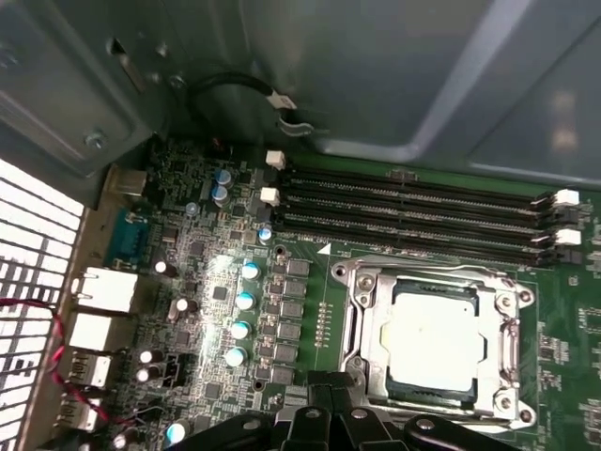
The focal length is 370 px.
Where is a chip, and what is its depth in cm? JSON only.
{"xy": [288, 331], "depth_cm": 17.7}
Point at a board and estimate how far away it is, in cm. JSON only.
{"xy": [560, 366], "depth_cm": 17.9}
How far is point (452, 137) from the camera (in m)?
0.17
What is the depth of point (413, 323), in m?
0.18
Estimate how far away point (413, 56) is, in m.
0.13
